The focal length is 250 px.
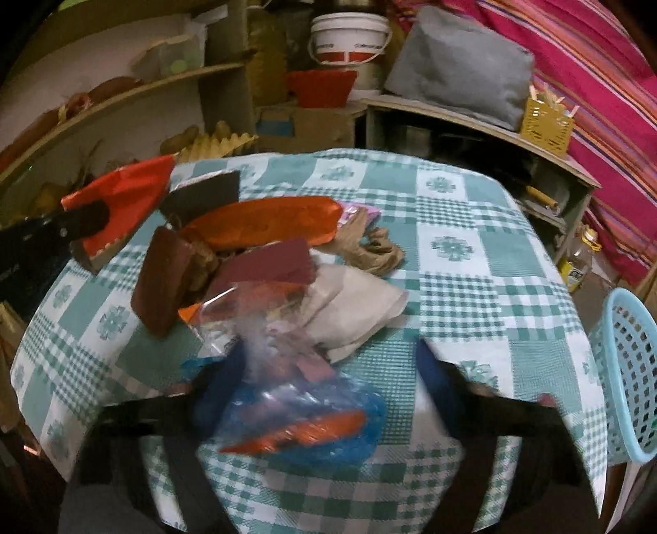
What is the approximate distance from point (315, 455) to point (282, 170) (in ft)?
1.236

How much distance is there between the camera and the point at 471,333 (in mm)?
175

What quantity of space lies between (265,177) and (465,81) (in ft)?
2.173

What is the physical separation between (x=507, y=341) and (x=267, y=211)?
23.7cm

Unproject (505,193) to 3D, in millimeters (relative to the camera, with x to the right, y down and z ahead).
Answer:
(304, -132, 344)

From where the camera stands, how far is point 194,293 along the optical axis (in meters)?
0.193

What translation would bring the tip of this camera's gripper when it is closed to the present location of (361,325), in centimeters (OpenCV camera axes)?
(2.0, -0.1, 2.8)

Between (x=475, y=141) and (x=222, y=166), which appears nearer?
(x=222, y=166)

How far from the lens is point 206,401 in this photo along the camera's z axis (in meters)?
0.067

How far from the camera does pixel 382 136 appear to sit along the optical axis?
755 millimetres

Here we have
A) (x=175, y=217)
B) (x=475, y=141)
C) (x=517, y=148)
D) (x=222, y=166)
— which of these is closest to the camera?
(x=175, y=217)

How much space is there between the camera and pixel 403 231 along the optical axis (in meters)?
0.268

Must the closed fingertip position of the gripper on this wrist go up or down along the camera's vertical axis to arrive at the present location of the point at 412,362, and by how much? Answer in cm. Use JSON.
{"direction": "down", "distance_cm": 2.9}

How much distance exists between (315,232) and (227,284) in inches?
3.78

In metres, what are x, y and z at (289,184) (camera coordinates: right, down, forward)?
(-0.057, -0.122, 0.344)

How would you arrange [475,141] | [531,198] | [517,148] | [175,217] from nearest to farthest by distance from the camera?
[175,217]
[531,198]
[517,148]
[475,141]

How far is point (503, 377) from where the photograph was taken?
144 millimetres

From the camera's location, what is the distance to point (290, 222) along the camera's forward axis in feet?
0.757

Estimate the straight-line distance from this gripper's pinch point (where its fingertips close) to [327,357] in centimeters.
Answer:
3.3

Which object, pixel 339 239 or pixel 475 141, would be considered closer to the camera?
pixel 339 239

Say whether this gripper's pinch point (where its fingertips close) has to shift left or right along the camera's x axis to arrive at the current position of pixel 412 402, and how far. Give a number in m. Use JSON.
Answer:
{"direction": "right", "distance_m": 0.053}

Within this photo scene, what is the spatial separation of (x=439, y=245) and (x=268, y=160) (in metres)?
0.300

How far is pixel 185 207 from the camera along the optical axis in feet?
0.655

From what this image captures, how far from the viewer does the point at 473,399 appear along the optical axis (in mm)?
63

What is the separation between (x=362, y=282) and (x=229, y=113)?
2.735 feet

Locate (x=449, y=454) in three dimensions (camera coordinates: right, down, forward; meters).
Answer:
(0.074, 0.114, 0.113)

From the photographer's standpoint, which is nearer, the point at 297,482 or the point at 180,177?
the point at 297,482
